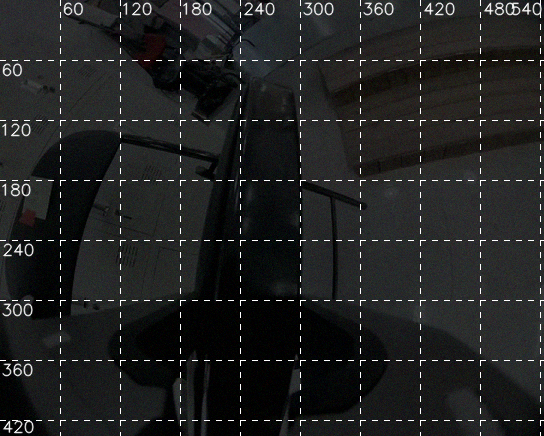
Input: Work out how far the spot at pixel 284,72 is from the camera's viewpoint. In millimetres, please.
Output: 766
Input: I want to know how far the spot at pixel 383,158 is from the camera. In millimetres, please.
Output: 503
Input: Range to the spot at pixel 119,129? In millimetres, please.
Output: 366
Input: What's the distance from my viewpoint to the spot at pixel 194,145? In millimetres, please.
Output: 623
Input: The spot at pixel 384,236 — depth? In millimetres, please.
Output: 521
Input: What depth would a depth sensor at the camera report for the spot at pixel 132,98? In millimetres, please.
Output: 398
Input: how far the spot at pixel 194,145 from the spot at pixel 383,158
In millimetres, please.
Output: 744
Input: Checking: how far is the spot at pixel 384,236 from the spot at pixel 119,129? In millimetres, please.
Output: 986
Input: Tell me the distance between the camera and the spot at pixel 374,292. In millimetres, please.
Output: 489
